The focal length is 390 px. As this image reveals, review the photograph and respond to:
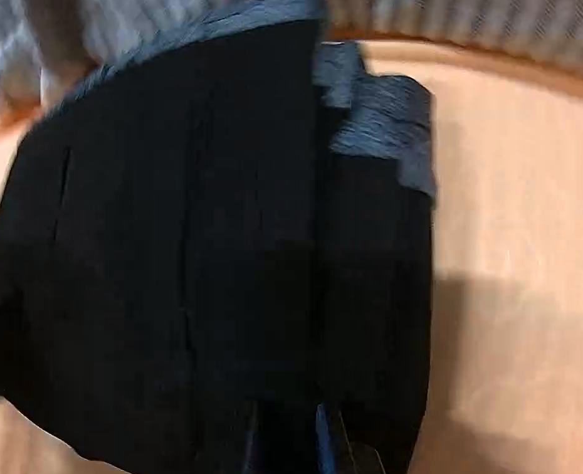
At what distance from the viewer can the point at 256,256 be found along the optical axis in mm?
125

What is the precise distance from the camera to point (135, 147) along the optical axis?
15.4 centimetres

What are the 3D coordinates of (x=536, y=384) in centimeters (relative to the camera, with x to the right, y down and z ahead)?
(9.6, 5.2, 12.0)

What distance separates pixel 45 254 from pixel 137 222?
0.056 meters

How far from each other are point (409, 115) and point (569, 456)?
0.488 feet

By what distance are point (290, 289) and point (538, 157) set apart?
0.126 meters

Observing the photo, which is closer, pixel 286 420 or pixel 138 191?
pixel 286 420

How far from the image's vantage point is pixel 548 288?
0.424ft

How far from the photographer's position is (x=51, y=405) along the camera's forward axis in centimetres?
14.5

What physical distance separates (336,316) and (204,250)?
0.051m

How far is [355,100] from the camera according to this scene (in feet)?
0.451

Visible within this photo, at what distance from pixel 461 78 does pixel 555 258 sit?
3.76 inches

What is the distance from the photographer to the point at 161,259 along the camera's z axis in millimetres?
137

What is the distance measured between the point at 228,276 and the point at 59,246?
0.297ft

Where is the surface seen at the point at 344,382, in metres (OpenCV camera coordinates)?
(0.016, 0.043, 0.109)

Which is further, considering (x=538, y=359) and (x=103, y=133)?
(x=103, y=133)

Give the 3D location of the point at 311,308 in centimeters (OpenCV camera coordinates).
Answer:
(0.6, 2.2, 11.7)

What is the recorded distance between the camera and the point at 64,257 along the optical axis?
153mm

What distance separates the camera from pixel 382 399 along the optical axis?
0.350 ft

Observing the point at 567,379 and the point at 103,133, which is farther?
the point at 103,133

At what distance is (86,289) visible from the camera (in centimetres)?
14.7
